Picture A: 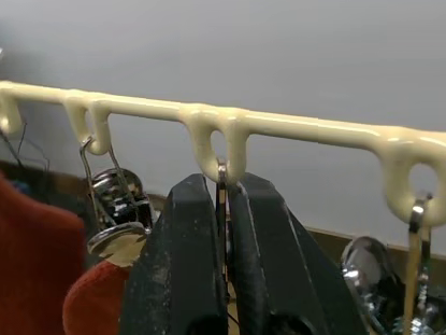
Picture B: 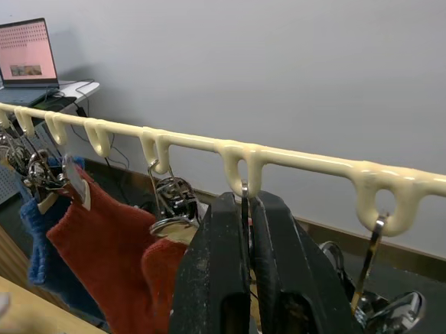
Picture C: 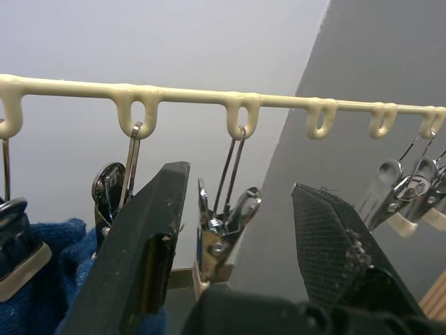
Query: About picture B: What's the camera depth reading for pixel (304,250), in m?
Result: 0.07
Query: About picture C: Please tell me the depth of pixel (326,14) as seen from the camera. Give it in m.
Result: 0.63
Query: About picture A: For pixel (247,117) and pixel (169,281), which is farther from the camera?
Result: pixel (247,117)
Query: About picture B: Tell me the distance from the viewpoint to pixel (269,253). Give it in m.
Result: 0.07
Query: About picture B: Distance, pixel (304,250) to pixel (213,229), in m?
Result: 0.02
